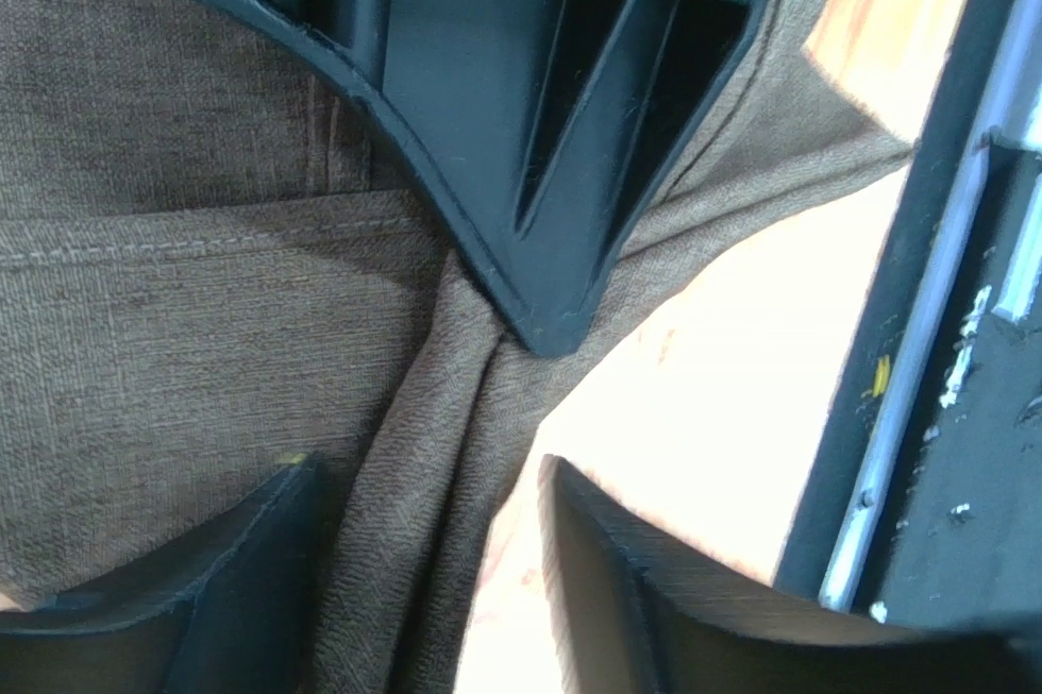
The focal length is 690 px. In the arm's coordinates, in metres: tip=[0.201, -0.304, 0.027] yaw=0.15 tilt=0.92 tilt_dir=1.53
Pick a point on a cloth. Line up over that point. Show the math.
Cloth: pixel (101, 295)
Where the gripper would land: (431, 477)
Gap right in the picture ≈ -0.068 m
Gap up in the picture ≈ 0.037 m
Picture right, in the arm's axes = (cos(yaw), sin(yaw)) = (cos(0.15), sin(0.15)) = (0.989, 0.149)
Picture up, in the arm's axes = (-sin(yaw), cos(yaw)) = (-0.149, 0.989)
Move = gap right × picture right + gap up × picture up = -0.068 × (0.989, 0.149) + 0.037 × (-0.149, 0.989) = (-0.073, 0.026) m
Goal = tip + move = (0.201, -0.304) + (-0.073, 0.026) = (0.128, -0.278) m
Length of the move = √((-0.073)² + 0.026²) = 0.077 m
Lined up before the move (within 0.02 m)? 0.077 ≥ 0.02, so no
